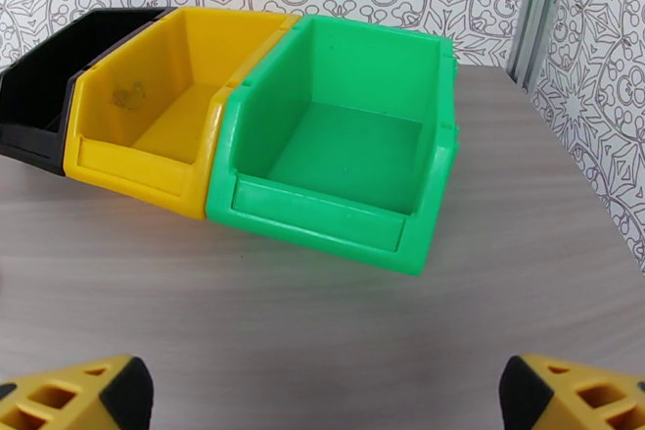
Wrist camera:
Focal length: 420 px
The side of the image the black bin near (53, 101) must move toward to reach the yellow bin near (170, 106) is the right.
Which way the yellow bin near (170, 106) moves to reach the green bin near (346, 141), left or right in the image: right.
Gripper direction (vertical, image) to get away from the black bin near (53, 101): down.
